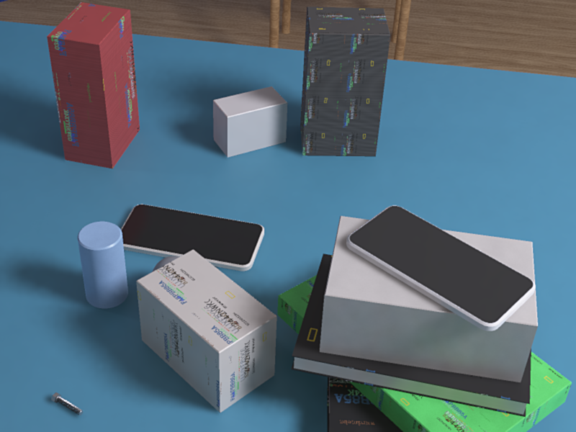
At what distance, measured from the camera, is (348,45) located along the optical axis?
1.010m

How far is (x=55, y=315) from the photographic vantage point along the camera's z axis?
879 millimetres

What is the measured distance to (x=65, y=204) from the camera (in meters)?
1.014

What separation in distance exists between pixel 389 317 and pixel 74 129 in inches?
19.77

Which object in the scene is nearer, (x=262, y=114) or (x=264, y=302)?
(x=264, y=302)

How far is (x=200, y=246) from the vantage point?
955mm

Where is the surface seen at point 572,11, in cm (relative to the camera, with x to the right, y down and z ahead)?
(105.4, -76.0, 330.6)

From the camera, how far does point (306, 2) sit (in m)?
3.280

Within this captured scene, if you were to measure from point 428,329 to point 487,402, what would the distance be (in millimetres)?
84

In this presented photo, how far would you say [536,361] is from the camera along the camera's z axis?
30.76 inches

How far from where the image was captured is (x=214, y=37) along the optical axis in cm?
304.4

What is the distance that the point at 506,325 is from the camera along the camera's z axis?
0.701 meters

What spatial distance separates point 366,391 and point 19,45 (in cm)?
80.0

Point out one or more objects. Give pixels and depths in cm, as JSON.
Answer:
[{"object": "phone", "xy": [442, 267], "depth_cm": 73.1}]

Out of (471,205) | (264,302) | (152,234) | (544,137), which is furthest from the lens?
(544,137)

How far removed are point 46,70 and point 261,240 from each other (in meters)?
0.471

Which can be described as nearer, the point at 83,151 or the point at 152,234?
the point at 152,234

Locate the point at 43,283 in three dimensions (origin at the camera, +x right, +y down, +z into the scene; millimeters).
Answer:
(-251, 69, 914)
